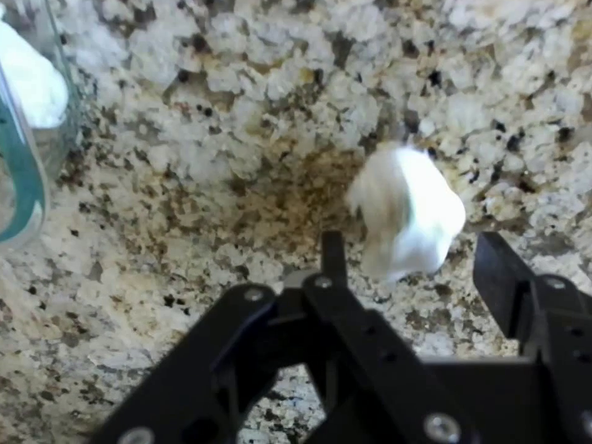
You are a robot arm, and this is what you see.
The camera is separated from the garlic at (420, 213) by 155 millimetres.
Between the spot at (441, 394) and the spot at (535, 25), the greater distance from the camera belongs to the spot at (535, 25).
The distance from the spot at (575, 55) to the garlic at (420, 213) is 88 millimetres.
